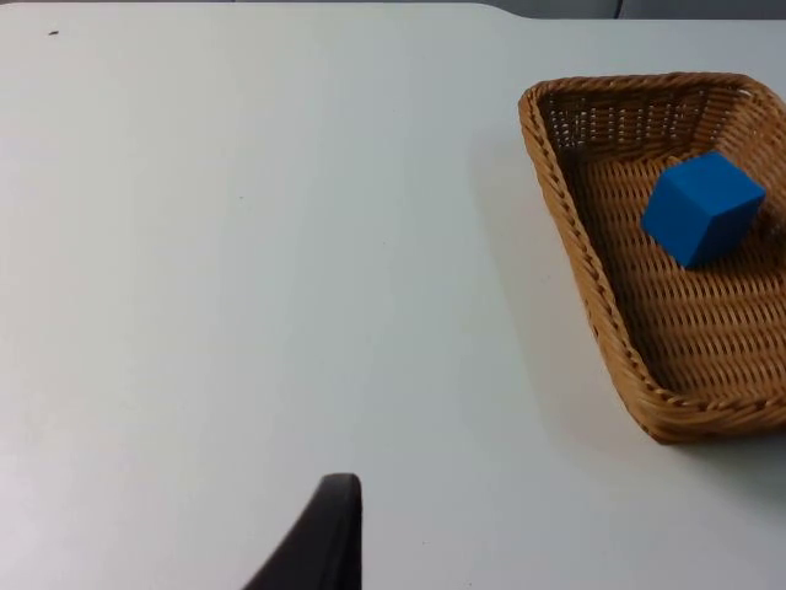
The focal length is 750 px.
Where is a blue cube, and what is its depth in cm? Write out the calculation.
Position in the image: (700, 207)
Endpoints: (660, 176), (739, 240)
Apparent size = √((739 − 660)² + (240 − 176)²) = 102 px
Physical size ≈ 7.3 cm
Distance = focal length × physical size ÷ apparent size = 750 × 7.3 ÷ 102 = 53.7 cm
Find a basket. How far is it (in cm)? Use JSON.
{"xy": [590, 283], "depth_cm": 44.7}
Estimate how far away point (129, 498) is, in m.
0.416
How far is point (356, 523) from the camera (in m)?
0.095
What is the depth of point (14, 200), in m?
0.558
